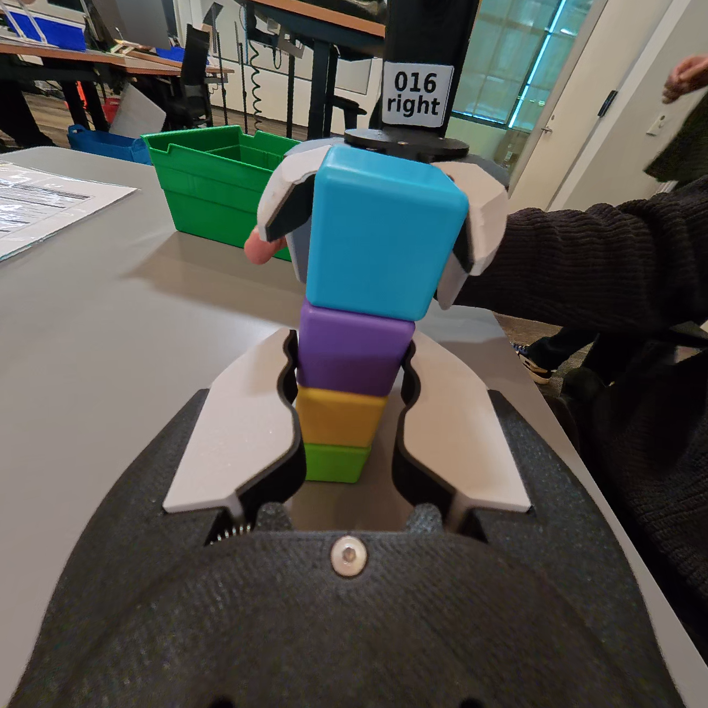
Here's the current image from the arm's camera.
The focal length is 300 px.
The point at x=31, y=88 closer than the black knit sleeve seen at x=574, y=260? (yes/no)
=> no
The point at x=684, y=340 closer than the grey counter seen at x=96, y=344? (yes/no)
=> no
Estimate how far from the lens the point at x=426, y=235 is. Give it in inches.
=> It's roughly 3.3 in from the lens.
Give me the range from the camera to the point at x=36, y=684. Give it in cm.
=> Roughly 4.0 cm.
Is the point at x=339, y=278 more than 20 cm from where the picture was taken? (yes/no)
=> no
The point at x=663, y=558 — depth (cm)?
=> Depth: 21.1 cm.
